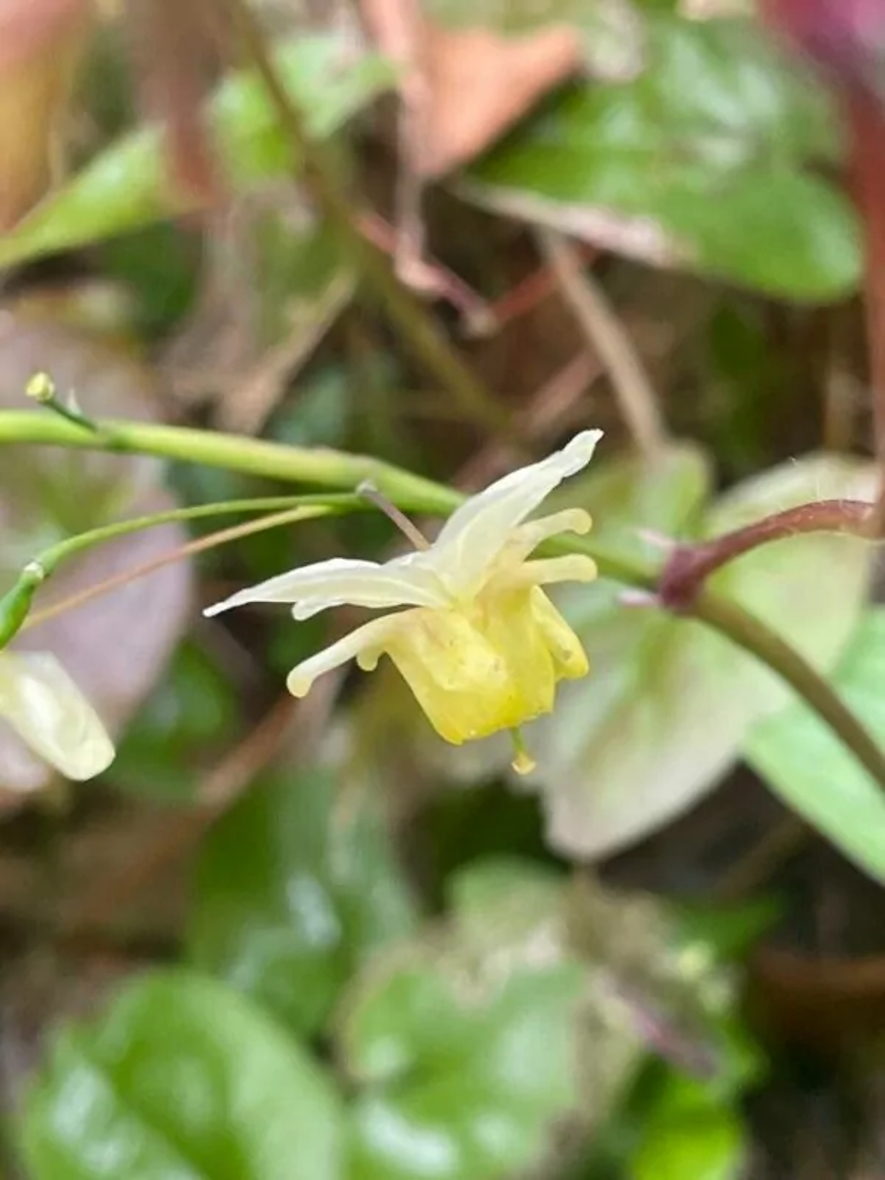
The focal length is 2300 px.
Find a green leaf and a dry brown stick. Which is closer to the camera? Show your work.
Green leaf: pixel (689, 668), depth ≈ 19.2 cm
Dry brown stick: pixel (606, 342), depth ≈ 21.6 cm
Depths: 19.2 < 21.6
Closer to the camera: green leaf
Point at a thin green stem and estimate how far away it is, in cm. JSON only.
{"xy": [196, 514], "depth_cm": 11.6}
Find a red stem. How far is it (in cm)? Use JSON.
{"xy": [752, 537], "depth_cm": 12.7}
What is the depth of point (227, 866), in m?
0.229
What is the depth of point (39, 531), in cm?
20.5
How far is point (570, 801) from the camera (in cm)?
19.2
